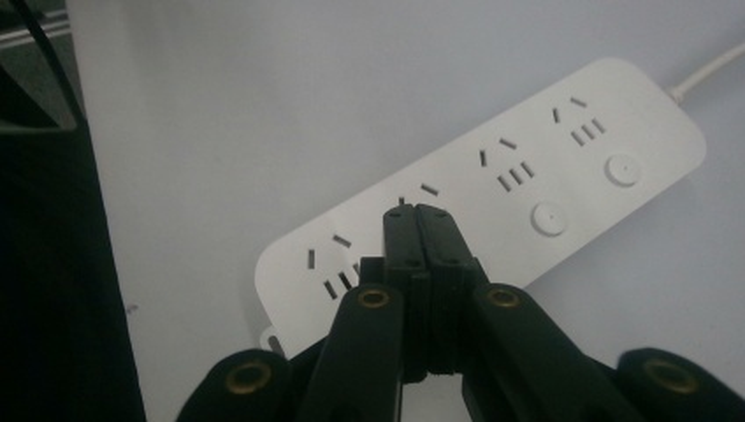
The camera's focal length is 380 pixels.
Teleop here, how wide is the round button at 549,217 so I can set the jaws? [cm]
It's about 1.4 cm across.

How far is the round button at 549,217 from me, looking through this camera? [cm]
The camera is 15.6 cm from the round button at 549,217.

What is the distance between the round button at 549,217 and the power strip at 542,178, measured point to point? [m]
0.018 m or so.

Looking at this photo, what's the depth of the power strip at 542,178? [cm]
About 16.3 cm.

